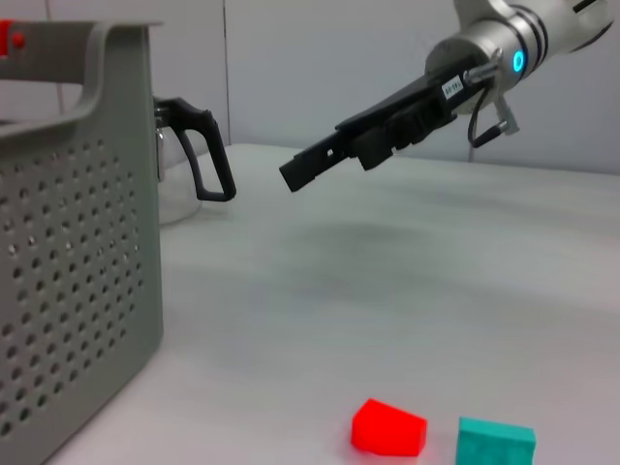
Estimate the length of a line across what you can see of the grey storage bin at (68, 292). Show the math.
Real size ≈ 22.5 cm
Edge pixels: (81, 21), (81, 427)
Size in pixels = 427 − 21 = 406 px
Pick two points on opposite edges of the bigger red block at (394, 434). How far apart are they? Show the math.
Real size ≈ 3.6 cm
Edge pixels: (352, 420), (424, 444)
Size in pixels = √((424 − 352)² + (444 − 420)²) = 76 px
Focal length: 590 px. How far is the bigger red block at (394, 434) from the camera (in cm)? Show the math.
Depth = focal length × real size / size in pixels = 590 × 3.6 / 76 = 27.9 cm
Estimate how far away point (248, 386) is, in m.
0.339
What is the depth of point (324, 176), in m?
0.770
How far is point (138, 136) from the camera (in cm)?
30.5
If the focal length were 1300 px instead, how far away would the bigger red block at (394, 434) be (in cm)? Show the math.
Depth = focal length × real size / size in pixels = 1300 × 3.6 / 76 = 61.6 cm
